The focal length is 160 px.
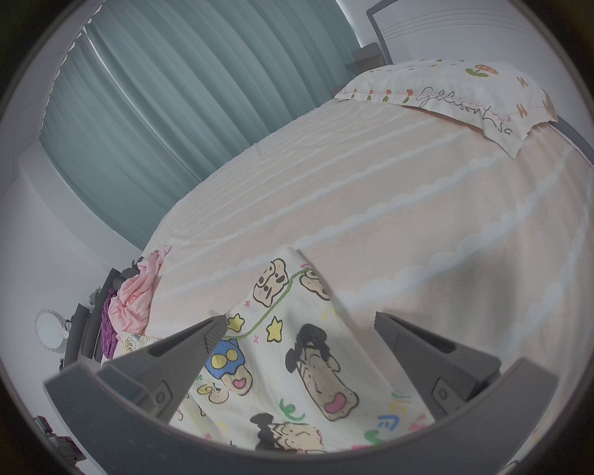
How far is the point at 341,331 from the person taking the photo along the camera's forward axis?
10.0 cm

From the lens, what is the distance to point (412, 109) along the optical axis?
0.815ft

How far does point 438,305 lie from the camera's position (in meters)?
0.081

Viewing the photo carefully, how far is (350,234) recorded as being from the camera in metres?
0.154

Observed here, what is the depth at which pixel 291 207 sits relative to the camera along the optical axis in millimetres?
233

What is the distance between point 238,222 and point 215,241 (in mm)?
64

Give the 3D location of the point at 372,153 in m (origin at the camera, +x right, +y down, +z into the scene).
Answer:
(0.119, -0.132, 0.220)

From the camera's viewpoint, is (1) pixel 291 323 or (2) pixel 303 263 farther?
(2) pixel 303 263

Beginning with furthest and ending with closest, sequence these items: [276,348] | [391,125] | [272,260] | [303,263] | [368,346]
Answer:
[391,125] > [272,260] > [303,263] > [276,348] > [368,346]

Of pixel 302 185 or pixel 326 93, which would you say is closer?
pixel 302 185

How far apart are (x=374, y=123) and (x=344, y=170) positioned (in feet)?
0.613

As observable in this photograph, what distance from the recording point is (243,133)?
1.058 metres

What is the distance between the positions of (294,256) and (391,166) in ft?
0.569

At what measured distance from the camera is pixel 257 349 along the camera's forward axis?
0.392ft

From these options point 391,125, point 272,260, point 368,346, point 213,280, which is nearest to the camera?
point 368,346

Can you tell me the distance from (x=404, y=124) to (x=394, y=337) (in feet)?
1.147

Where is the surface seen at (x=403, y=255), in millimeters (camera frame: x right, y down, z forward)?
(87, 14, 115)

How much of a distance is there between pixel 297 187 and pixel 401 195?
0.536 ft

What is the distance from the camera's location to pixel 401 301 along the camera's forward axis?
9.5 centimetres

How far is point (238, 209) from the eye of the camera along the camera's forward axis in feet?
1.082

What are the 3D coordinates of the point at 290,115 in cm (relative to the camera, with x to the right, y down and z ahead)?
(-4.5, -90.9, 101.4)

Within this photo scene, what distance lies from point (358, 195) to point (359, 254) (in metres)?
0.081

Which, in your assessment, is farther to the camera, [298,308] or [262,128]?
[262,128]
